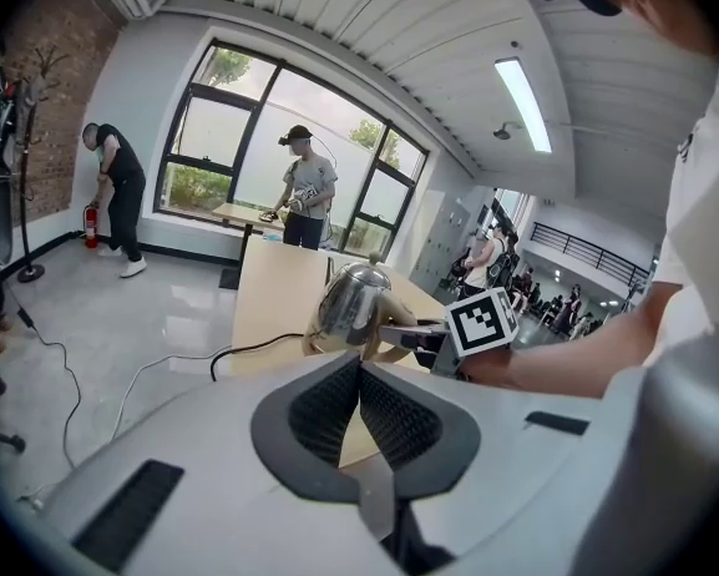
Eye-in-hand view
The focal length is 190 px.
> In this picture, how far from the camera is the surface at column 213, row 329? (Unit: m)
1.191m
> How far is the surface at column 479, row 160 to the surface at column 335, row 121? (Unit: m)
2.582m
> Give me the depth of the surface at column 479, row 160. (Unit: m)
2.605m
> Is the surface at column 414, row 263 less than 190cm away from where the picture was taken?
no
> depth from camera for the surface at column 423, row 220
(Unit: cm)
270.8cm
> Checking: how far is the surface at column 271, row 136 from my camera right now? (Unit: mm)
1667mm
